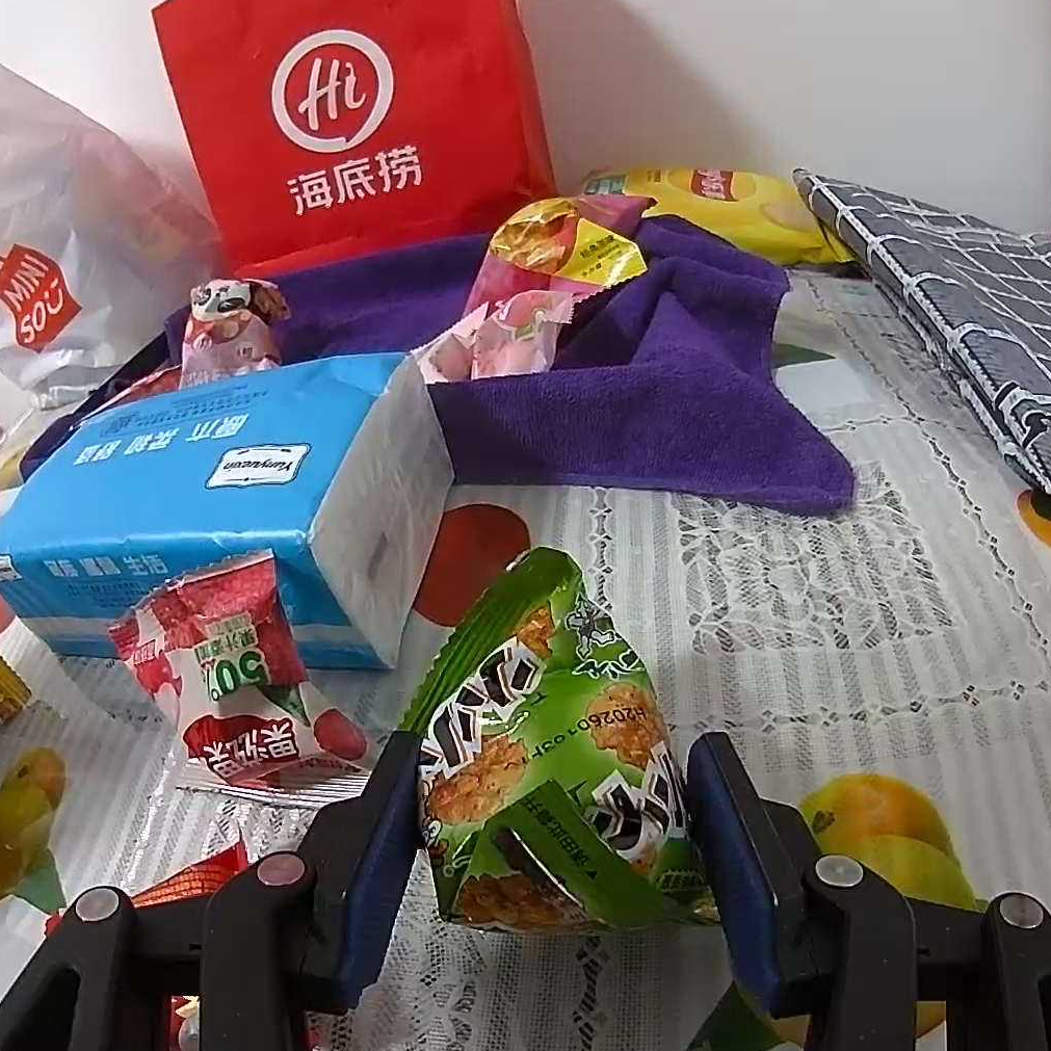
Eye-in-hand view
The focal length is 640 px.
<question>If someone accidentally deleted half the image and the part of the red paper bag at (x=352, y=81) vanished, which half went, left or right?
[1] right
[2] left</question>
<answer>[2]</answer>
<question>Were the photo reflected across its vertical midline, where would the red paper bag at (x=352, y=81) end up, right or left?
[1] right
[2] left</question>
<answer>[1]</answer>
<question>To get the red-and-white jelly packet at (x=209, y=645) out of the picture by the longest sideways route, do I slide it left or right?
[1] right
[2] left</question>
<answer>[1]</answer>
